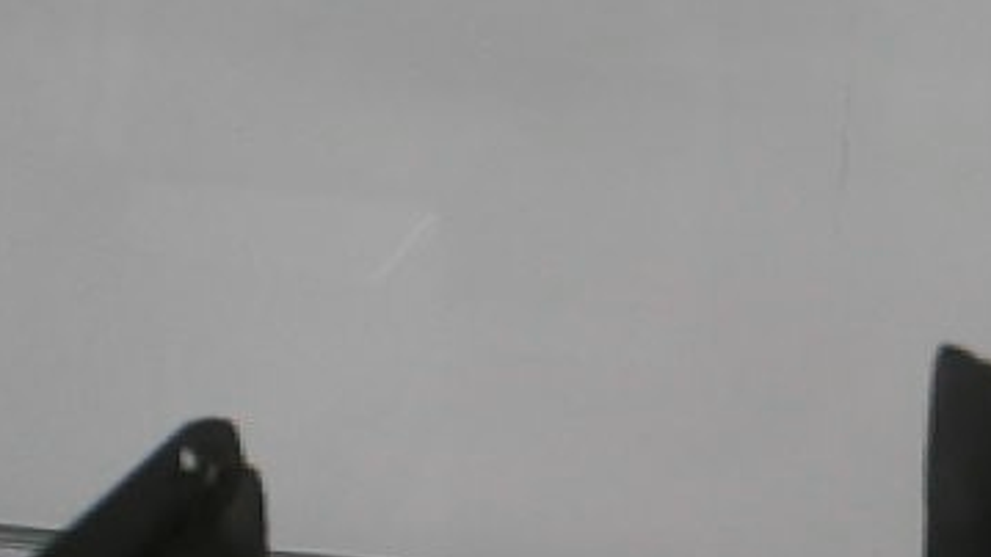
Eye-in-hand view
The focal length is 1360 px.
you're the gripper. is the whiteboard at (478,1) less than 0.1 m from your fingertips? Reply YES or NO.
NO
